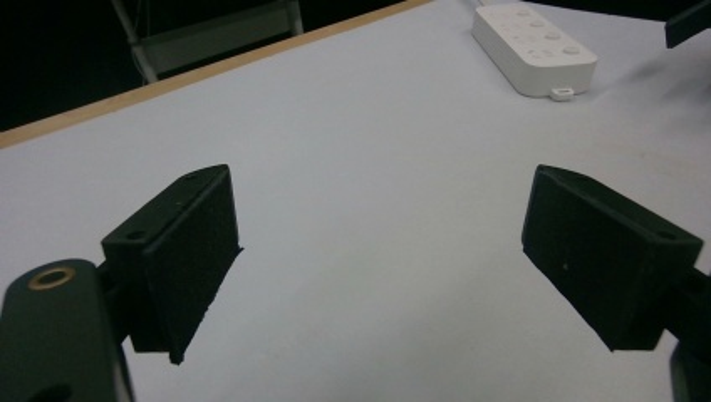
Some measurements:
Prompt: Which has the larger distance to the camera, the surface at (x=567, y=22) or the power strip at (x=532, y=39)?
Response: The surface at (x=567, y=22).

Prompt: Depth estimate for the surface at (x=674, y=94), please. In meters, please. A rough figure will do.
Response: 0.34 meters.

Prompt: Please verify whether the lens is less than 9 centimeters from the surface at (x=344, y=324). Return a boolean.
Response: False

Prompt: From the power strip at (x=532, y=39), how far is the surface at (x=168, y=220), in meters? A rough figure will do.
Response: 0.43 meters.

